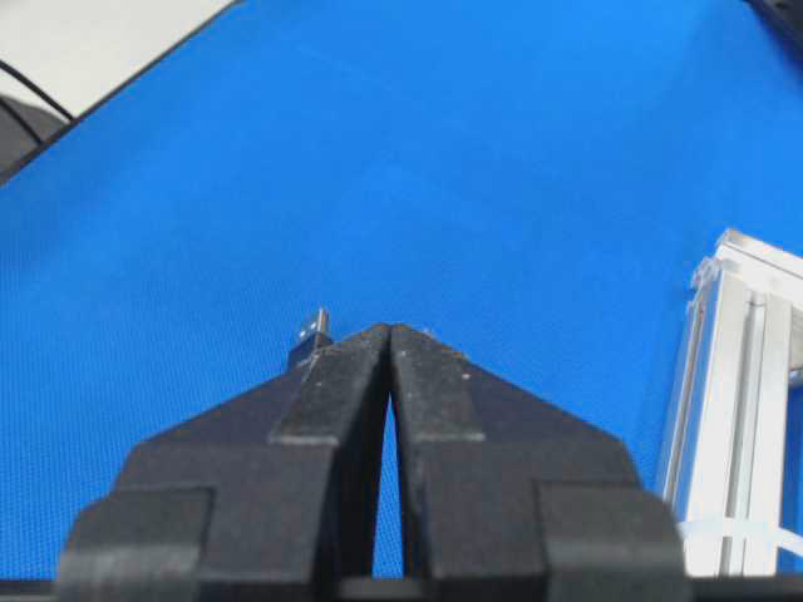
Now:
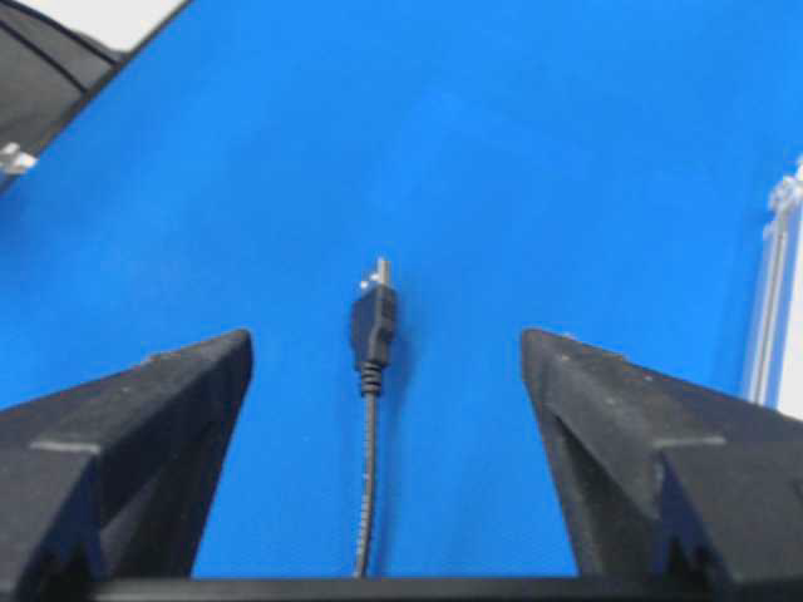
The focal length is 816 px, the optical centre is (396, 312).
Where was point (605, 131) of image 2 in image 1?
[540, 209]
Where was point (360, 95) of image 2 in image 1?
[310, 163]
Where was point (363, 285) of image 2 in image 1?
[301, 333]
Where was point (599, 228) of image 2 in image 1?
[530, 296]
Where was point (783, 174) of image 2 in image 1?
[704, 255]
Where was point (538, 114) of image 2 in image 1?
[478, 190]
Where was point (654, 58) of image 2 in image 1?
[588, 148]
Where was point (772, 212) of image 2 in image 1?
[693, 289]
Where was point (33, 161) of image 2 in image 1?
out of view
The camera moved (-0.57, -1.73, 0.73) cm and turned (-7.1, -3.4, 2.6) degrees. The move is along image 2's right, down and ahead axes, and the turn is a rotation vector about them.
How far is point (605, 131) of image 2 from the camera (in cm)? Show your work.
Same point in image 1: (540, 209)
Lens distortion: small
Without the rotation = (540, 209) rotated by (7.1, 3.4, -2.6) degrees = (587, 94)
Parallax in y = 94 − 131 = -37 px
Pixels from centre = 94 − 312 = -218 px
Depth = (focal length × move down − pixels from centre × move ahead) / parallax = (816 × (-1.73) − (-218) × 0.73) / (-37) = (-1411.68 − (-159.14)) / (-37) = -1252.54 / (-37) = 33.9 cm
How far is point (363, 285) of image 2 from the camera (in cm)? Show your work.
Same point in image 1: (301, 333)
Lens distortion: small
Without the rotation = (301, 333) rotated by (7.1, 3.4, -2.6) degrees = (348, 235)
Parallax in y = 235 − 285 = -50 px
Pixels from centre = 235 − 312 = -77 px
Depth = (focal length × move down − pixels from centre × move ahead) / parallax = (816 × (-1.73) − (-77) × 0.73) / (-50) = (-1411.68 − (-56.21)) / (-50) = -1355.47 / (-50) = 27.1 cm
